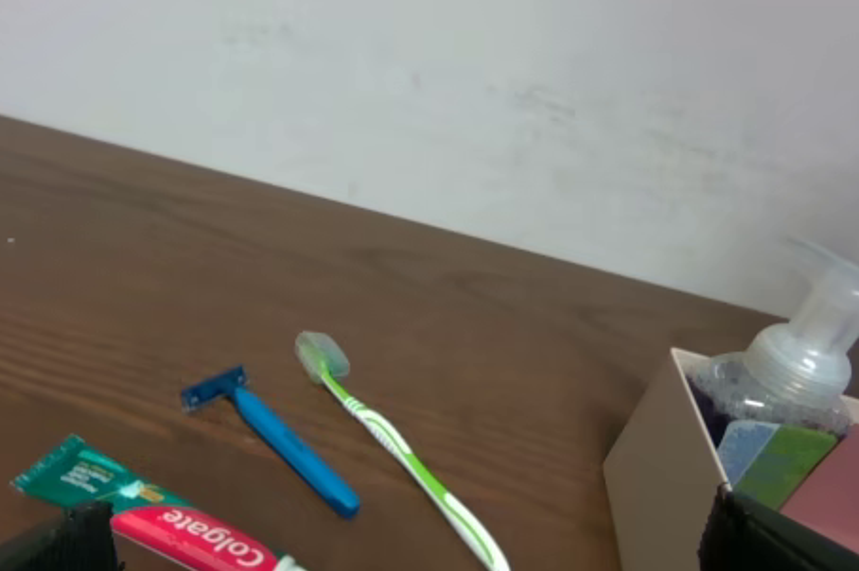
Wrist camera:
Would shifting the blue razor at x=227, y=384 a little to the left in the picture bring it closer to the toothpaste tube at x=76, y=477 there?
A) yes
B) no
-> A
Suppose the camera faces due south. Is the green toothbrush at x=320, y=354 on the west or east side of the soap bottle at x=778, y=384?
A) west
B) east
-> B
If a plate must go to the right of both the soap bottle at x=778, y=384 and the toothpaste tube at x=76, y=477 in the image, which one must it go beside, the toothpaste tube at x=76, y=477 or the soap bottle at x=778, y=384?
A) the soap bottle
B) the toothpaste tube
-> A
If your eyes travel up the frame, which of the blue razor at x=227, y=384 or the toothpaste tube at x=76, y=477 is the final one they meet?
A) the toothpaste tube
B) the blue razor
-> B
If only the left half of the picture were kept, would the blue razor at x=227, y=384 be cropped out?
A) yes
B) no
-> B
